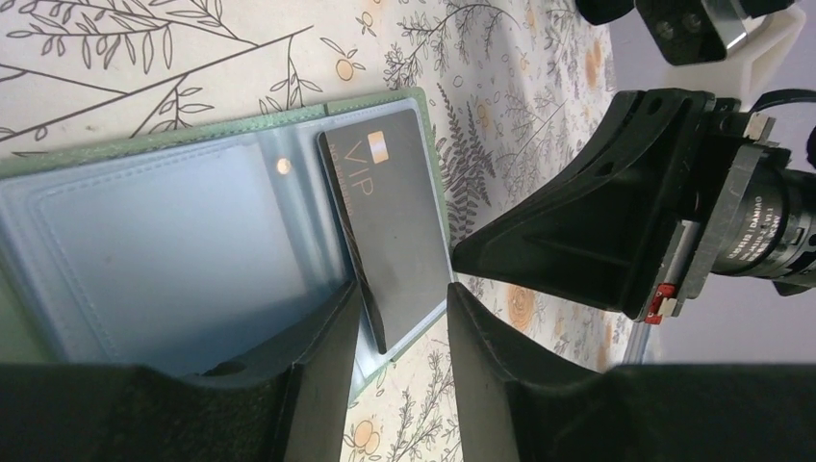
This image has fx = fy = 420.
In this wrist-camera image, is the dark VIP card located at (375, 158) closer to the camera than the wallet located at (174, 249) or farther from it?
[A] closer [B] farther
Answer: B
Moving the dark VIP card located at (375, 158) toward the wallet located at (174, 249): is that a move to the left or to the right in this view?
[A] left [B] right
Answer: A
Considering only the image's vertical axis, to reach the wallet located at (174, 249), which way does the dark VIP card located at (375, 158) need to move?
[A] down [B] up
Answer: A
